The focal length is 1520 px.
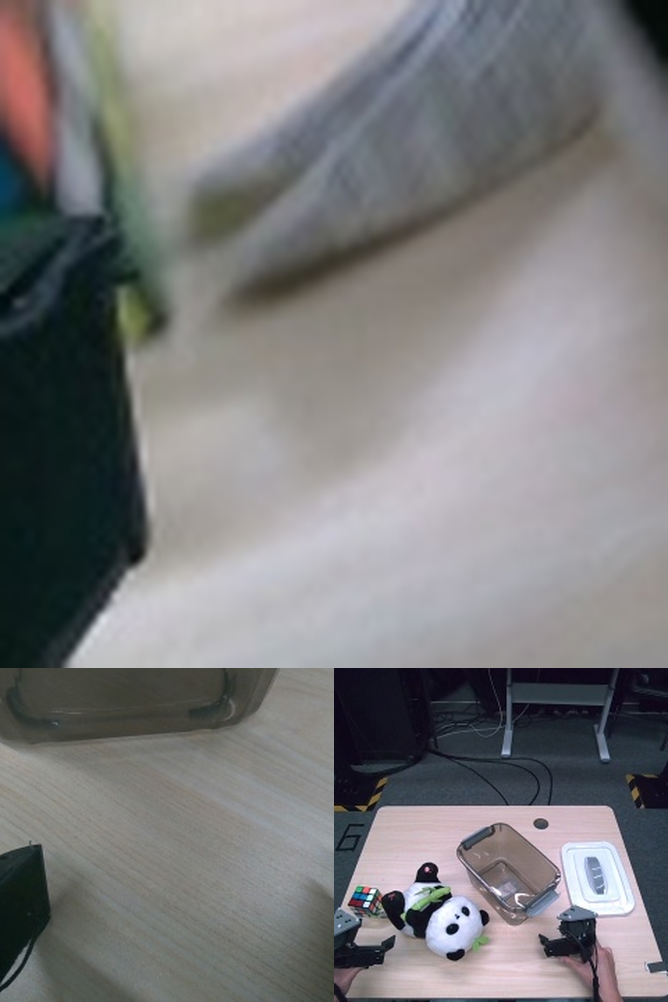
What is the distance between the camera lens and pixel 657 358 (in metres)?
0.185

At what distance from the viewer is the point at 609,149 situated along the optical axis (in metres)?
0.199

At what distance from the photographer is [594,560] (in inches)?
6.91

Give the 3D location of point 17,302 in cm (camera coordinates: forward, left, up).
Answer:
(9.2, 1.7, 0.2)

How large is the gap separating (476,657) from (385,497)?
0.022 metres

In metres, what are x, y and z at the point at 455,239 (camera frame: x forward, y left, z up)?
(0.197, -0.016, 0.012)

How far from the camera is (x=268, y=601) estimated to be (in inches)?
7.14

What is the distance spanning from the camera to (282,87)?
214 millimetres

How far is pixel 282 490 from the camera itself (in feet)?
0.613

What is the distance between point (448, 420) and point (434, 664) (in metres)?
0.029

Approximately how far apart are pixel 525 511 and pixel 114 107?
7.4 cm

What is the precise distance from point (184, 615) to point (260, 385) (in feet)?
0.093

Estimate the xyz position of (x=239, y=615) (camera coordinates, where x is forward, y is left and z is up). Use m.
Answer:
(0.181, 0.009, -0.031)

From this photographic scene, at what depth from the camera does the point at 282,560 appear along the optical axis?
183mm

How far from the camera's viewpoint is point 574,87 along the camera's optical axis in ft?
0.642

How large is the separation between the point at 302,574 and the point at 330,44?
76mm

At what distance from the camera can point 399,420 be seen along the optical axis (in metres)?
0.188

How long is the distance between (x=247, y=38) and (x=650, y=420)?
0.081 metres
